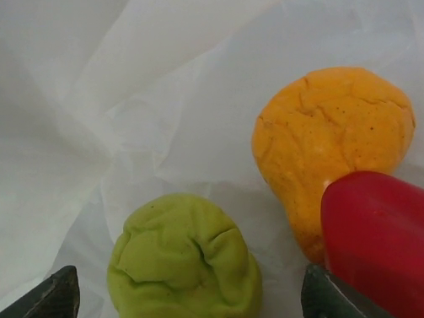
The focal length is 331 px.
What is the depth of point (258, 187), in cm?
19.8
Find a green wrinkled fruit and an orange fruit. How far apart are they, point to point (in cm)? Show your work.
Green wrinkled fruit: pixel (182, 271), depth ≈ 12.6 cm
Orange fruit: pixel (333, 141), depth ≈ 12.7 cm
Gap in the image plane ≈ 7.7 cm
Depth gap = 12.7 - 12.6 = 0.1 cm
Straight-line distance = √(gap in the image plane² + depth gap²) = √(7.7² + 0.1²) = 7.7 cm
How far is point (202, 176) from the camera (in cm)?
22.7
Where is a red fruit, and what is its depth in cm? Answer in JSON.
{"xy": [393, 246], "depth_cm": 9.7}
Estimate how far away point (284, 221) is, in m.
0.177
